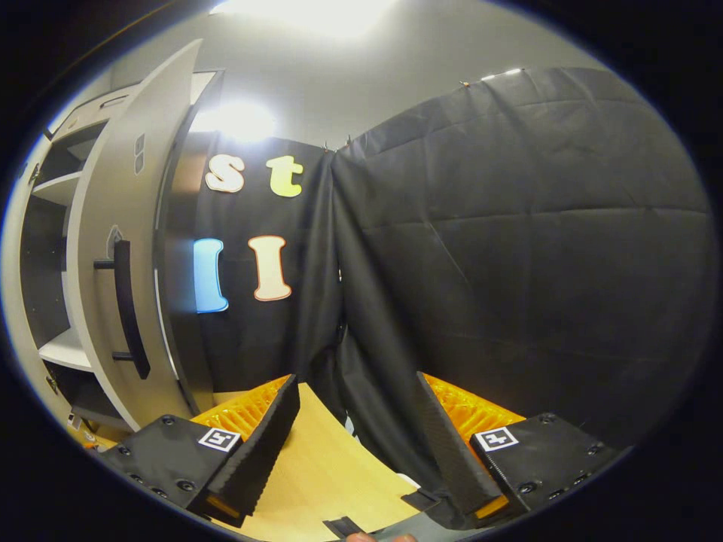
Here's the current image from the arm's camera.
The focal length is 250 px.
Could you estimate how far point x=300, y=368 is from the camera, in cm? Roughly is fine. About 105 cm.
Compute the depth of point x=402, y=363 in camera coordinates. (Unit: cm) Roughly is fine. Around 84 cm.
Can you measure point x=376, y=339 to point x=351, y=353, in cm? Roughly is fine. They're about 24 cm apart.
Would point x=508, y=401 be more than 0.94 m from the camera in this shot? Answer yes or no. no
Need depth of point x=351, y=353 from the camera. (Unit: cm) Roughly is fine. It's roughly 111 cm from the lens.
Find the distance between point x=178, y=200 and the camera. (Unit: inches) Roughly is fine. Maybe 14 in.
